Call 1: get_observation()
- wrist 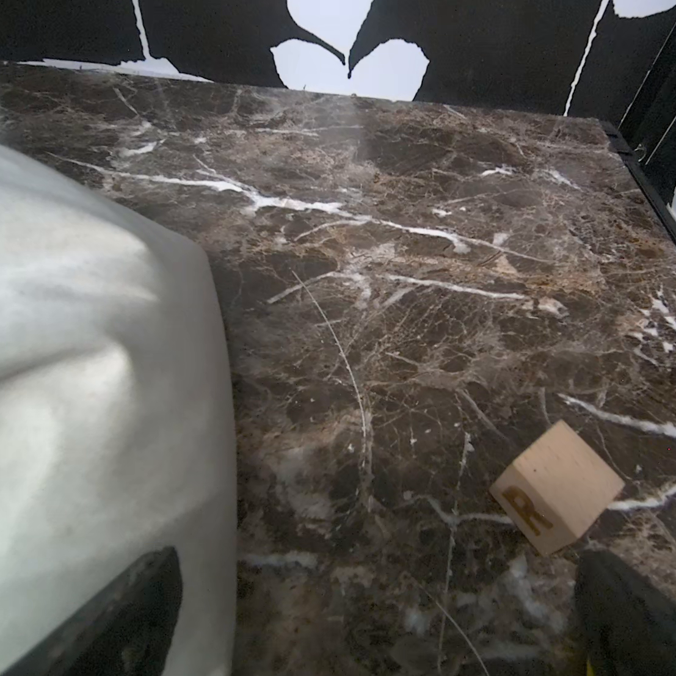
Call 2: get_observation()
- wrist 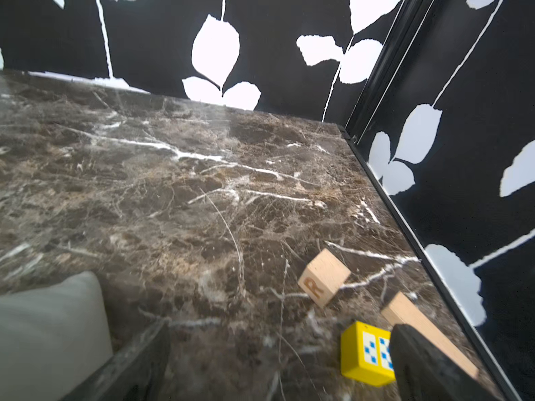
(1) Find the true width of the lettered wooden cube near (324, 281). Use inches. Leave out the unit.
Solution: 1.6
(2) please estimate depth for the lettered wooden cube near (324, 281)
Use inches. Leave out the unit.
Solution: 7.5
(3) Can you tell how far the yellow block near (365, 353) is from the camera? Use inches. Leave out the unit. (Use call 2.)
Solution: 6.3
